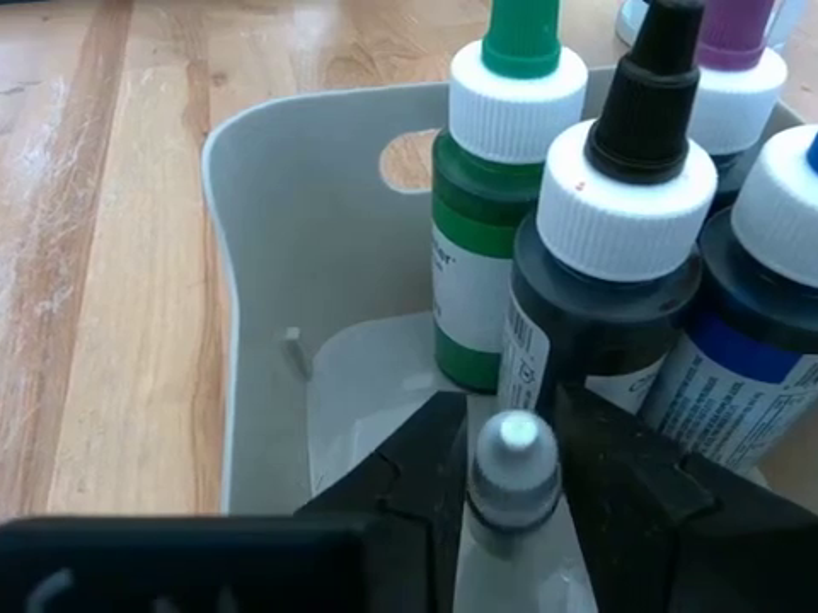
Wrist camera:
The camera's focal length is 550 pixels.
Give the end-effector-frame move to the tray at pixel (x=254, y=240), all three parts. left 63 millimetres / up 22 millimetres / forward 43 millimetres
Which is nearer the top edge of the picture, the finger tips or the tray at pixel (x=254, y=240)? the tray at pixel (x=254, y=240)
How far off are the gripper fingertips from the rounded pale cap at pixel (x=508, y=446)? 20 millimetres
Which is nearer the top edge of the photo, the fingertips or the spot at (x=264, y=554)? the fingertips
